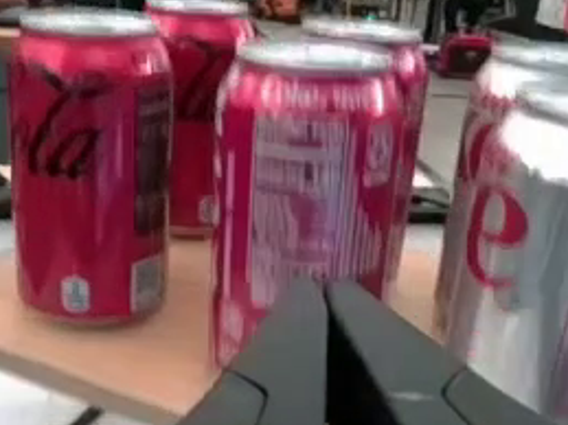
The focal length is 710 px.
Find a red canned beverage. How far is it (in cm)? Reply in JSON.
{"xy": [88, 75], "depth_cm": 25.6}
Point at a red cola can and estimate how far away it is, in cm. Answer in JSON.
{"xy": [205, 25], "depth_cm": 35.0}
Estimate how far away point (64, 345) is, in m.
0.285
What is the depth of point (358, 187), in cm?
23.1
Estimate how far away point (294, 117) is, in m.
0.222
